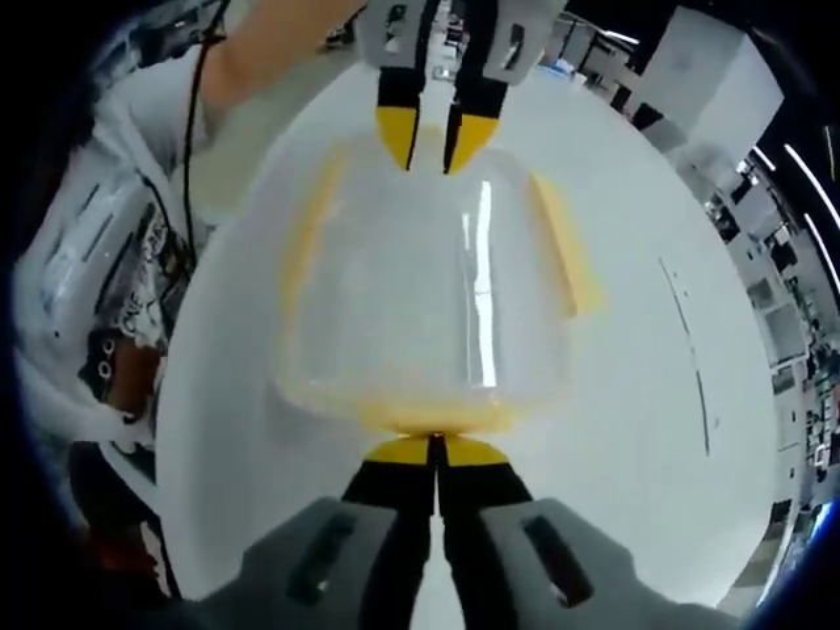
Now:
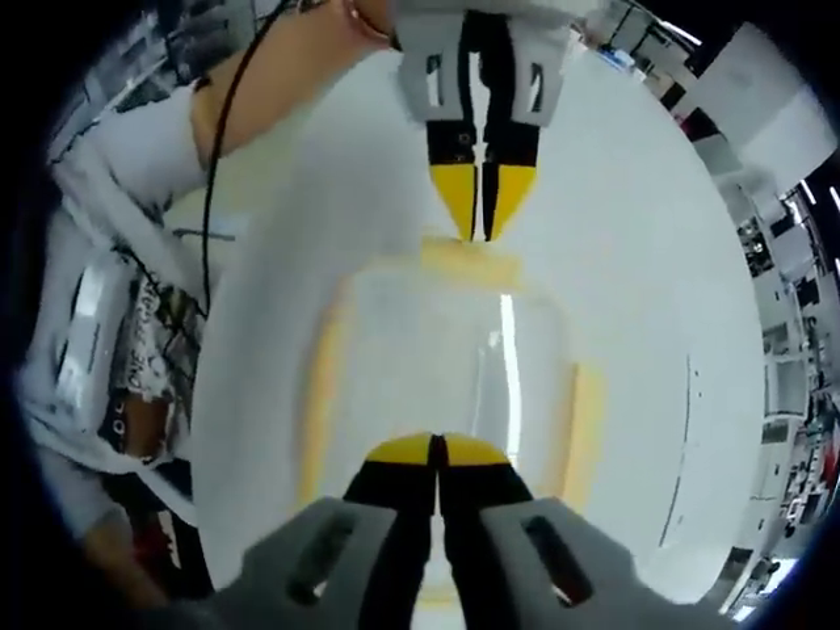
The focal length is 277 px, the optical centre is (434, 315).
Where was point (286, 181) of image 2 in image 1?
[285, 146]
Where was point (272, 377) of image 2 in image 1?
[266, 257]
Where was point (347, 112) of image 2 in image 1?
[329, 107]
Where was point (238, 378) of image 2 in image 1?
[233, 265]
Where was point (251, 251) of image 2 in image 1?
[256, 184]
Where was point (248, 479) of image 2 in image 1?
[222, 362]
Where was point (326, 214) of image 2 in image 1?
[319, 158]
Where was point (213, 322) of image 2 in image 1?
[216, 232]
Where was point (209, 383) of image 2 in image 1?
[202, 277]
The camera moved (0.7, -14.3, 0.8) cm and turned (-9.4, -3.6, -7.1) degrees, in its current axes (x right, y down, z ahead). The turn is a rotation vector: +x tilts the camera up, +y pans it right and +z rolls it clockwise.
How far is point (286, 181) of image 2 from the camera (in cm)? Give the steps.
In image 1: (285, 146)
Lens distortion: too large to triangulate
Depth by eye ≈ 22.9 cm
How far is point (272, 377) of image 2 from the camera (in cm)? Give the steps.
In image 1: (266, 257)
Lens distortion: too large to triangulate
Depth by eye ≈ 18.2 cm
